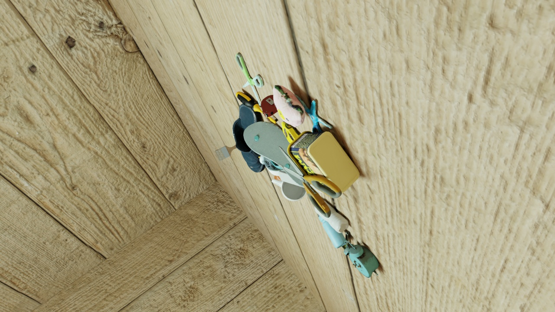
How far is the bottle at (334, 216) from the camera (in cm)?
116.0
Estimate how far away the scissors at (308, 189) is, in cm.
90.1
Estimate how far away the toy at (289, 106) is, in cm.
87.1
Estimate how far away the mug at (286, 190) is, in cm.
126.1
